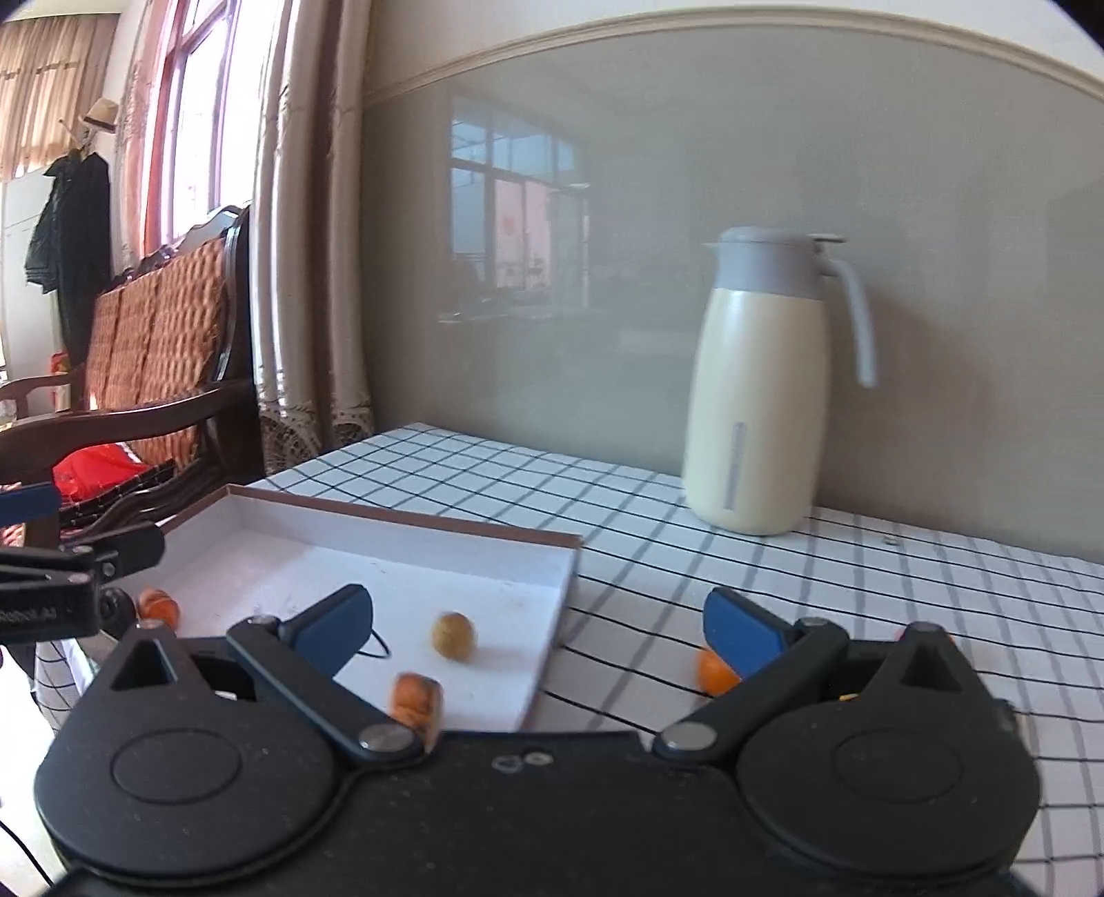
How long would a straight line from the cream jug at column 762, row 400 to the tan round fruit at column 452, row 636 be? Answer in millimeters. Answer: ~310 millimeters.
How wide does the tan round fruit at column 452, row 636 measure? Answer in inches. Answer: ~1 inch.
